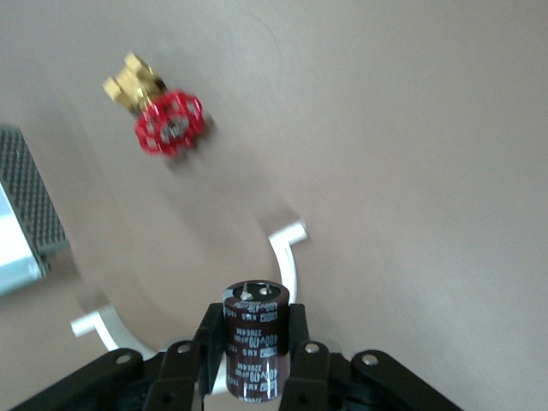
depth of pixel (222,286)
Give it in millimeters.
267
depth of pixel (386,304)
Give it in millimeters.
255
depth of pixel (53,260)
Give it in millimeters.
279
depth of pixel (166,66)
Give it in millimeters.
256
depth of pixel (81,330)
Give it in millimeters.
253
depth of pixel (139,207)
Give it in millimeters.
268
